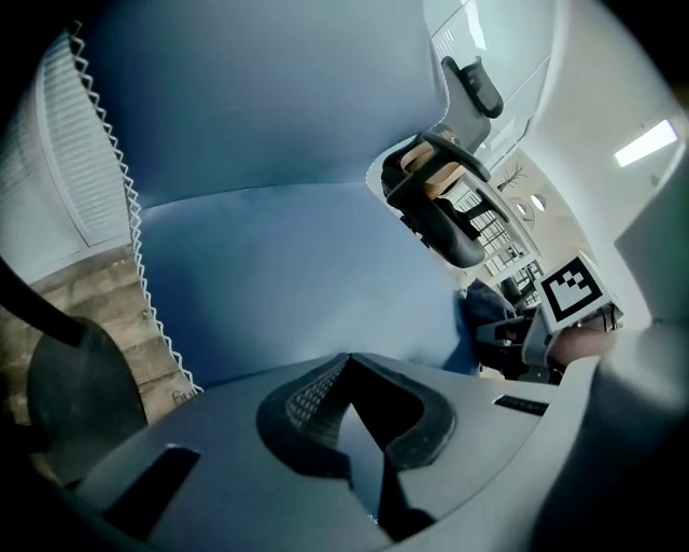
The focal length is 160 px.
> Quick one: depth of the seat at pixel 290,270 (m)? Roughly is fine. Digits only.
0.13
> Quick one: depth of pixel 243,253 (m)? Roughly is fine. Digits only.
0.11
> Quick one: depth of pixel 312,168 (m)? Roughly is fine. Digits only.
0.19
> Quick one: depth of pixel 377,224 (m)? Roughly is fine. Digits only.
0.24
> Quick one: depth of pixel 319,348 (m)? Roughly is fine. Digits only.
0.11
> Quick one: depth of pixel 317,272 (m)? Roughly is fine. Digits only.
0.14
> Compute the norm of the vector from pixel 317,272 to the seat at pixel 290,270. In m, please. Roughly is fine. Digits only.
0.02
> In this picture, how far from the camera is pixel 351,265 (m)? Roughly is fine. Digits only.
0.16
